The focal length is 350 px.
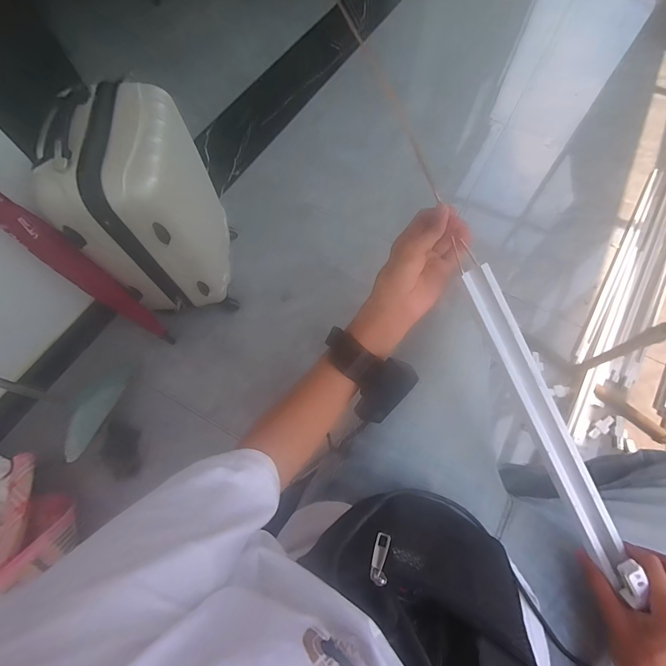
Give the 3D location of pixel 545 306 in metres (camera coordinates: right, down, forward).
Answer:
(0.727, -0.092, 1.148)

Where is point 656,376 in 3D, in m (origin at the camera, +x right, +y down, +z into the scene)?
(0.957, 0.128, 0.987)

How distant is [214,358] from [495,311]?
0.892 metres

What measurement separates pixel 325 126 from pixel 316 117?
9.1cm

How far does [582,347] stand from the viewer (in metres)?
1.022

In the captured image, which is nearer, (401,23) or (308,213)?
(308,213)

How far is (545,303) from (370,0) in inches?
76.70

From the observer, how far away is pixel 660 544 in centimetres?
38.3

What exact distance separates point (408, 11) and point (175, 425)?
218.3 centimetres

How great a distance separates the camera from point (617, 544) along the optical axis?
0.352 metres

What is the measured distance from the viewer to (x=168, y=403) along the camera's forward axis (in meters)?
0.990

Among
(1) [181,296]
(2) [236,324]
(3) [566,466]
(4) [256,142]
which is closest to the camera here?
(3) [566,466]

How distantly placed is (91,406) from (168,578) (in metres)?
0.876

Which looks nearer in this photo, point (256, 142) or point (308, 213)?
point (308, 213)

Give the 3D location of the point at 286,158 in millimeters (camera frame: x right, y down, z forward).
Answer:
(-168, -638, 1261)

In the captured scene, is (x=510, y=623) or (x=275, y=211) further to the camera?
(x=275, y=211)

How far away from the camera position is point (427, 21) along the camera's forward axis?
1.730 m

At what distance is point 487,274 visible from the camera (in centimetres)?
34.5

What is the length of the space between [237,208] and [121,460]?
2.752ft

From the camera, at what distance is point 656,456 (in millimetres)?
501

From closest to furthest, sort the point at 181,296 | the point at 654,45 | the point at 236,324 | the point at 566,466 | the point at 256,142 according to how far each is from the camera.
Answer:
1. the point at 566,466
2. the point at 181,296
3. the point at 236,324
4. the point at 256,142
5. the point at 654,45

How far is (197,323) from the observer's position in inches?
40.75

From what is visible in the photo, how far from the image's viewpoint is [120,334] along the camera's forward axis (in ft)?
3.395
